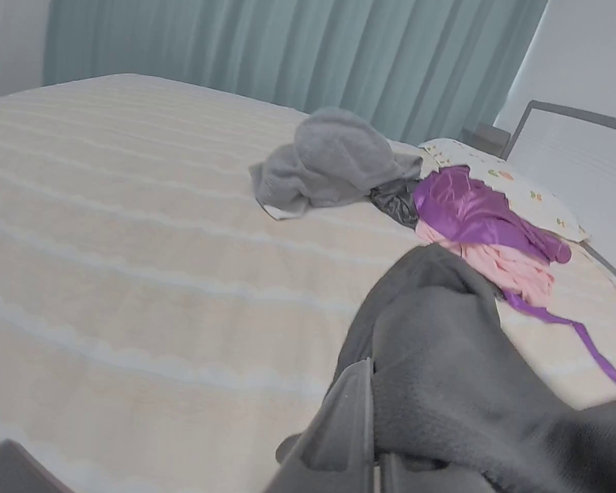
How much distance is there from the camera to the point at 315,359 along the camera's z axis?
18.4cm

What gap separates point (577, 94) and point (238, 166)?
4.185ft

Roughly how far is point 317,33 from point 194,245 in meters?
1.426

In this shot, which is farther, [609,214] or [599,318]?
[609,214]

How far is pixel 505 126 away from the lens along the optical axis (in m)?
1.096

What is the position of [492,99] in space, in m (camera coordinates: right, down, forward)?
(1.052, -0.888, 1.174)

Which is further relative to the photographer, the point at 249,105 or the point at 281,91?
the point at 281,91

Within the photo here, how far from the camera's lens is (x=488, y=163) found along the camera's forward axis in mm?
666

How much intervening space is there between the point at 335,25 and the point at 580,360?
5.237 ft

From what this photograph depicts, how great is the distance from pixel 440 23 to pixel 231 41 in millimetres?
1133

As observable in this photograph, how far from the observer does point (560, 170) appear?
2.197 ft

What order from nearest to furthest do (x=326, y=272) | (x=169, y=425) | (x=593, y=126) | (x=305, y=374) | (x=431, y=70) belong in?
(x=169, y=425), (x=305, y=374), (x=326, y=272), (x=593, y=126), (x=431, y=70)

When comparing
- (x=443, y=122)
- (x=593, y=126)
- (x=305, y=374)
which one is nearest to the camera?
(x=305, y=374)

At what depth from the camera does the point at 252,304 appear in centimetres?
21.4

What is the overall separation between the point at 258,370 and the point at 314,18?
1.564 m

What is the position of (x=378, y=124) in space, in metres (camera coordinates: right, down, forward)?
(0.380, -0.701, 1.382)

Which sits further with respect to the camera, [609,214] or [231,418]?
[609,214]

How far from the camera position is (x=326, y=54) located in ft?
3.968

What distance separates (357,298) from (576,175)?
0.980 meters

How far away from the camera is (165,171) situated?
0.355 m

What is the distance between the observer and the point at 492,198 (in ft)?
1.098

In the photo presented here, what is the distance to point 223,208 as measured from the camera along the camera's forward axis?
0.315 meters

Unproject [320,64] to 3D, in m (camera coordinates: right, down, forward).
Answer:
(0.020, -0.963, 1.247)
